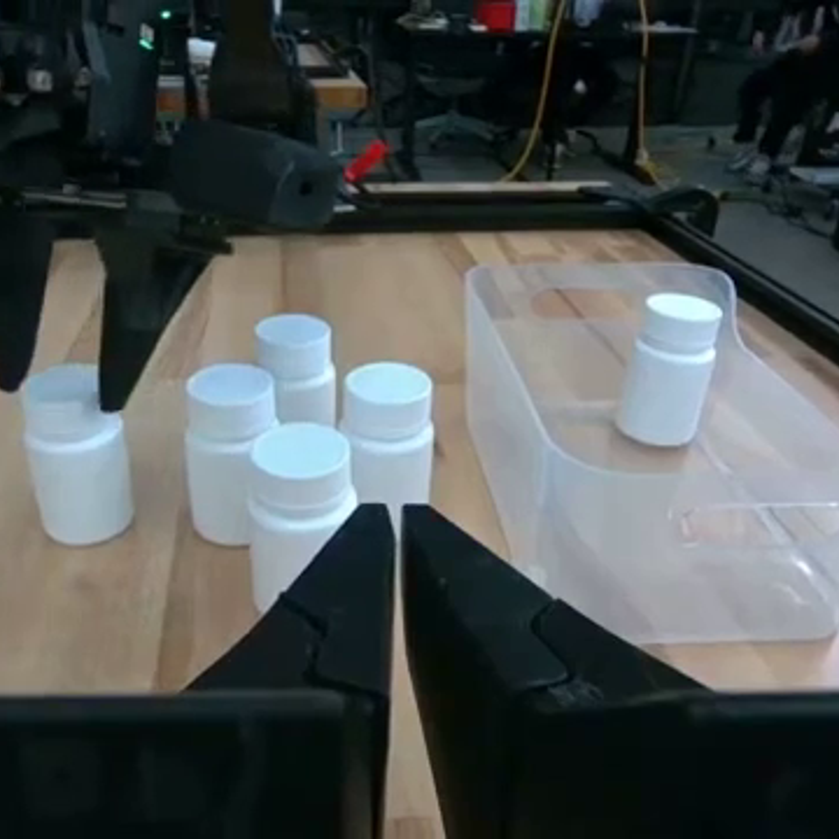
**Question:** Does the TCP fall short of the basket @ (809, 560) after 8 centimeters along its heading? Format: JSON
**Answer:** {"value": true}

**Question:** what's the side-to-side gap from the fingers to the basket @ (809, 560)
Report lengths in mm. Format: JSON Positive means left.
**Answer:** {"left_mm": -152}

